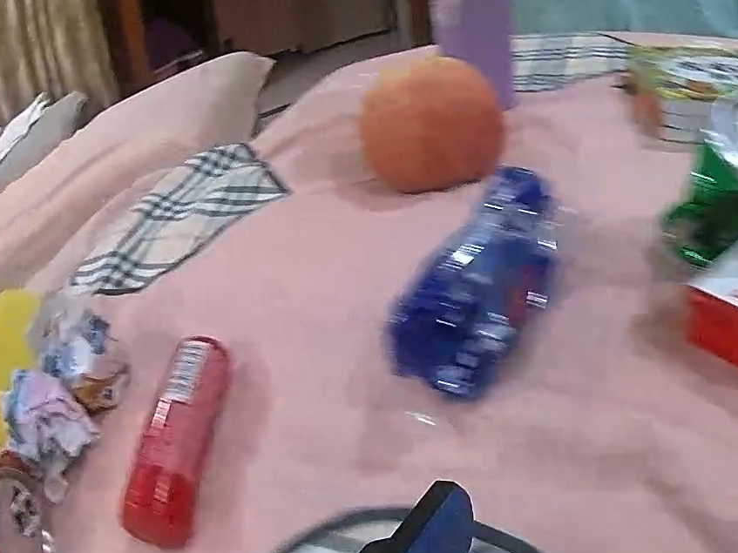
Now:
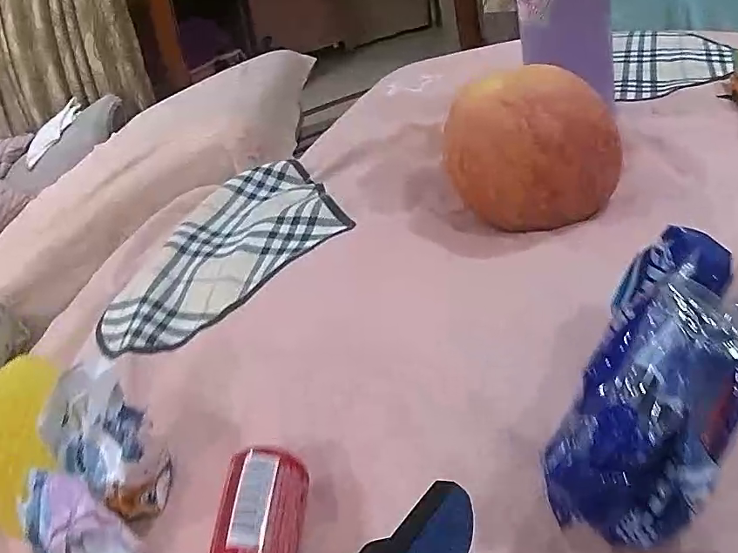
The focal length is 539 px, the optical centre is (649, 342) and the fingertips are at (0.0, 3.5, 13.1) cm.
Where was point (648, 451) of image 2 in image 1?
[456, 315]
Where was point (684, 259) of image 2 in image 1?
[510, 188]
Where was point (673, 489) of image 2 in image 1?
[477, 345]
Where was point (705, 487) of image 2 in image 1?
[501, 342]
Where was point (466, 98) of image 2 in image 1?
[377, 87]
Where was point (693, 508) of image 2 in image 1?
[496, 363]
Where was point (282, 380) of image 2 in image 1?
[219, 306]
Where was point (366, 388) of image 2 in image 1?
[282, 307]
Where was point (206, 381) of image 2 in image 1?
[161, 310]
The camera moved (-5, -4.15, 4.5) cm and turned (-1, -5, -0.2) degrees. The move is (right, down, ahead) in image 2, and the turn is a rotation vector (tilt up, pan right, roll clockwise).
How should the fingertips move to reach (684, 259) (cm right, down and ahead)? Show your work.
In image 1: (510, 188)
Lens distortion: too large to triangulate
Depth by eye ≈ 16.8 cm
Right of the camera = (x - centre x) × depth / focal length = (684 - 649) × 16.8 / 539 = 1.1 cm
Down from the camera = (y - centre y) × depth / focal length = (259 - 342) × 16.8 / 539 = -2.6 cm
Offset = (right, down, depth) - fingertips = (1.1, -2.6, 16.8) - (0.0, 3.5, 13.1) = (1.1, -6.1, 3.7) cm
Would the fingertips close on that exact spot? no
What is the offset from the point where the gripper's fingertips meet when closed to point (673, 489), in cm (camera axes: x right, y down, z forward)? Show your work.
In image 1: (477, 345)
Lens distortion: small
With the camera's turn undone = (477, 345) rotated by (1, 5, 0.2) degrees = (528, 335)
Parallax in y = 335 - 489 = -154 px
Pixels from centre = 335 - 342 = -7 px
Depth = (focal length × move down - pixels from centre × move ahead) / parallax = (539 × (-4.15) - (-7) × 4.5) / (-154) = (-2236.85 - (-31.5)) / (-154) = -2205.35 / (-154) = 14.3 cm
Right of the camera = (x - centre x) × depth / focal length = (673 - 649) × 14.3 / 539 = 0.6 cm
Down from the camera = (y - centre y) × depth / focal length = (489 - 342) × 14.3 / 539 = 3.9 cm
Offset = (right, down, depth) - fingertips = (0.6, 3.9, 14.3) - (0.0, 3.5, 13.1) = (0.6, 0.4, 1.2) cm
Would the fingertips close on that exact spot? maybe
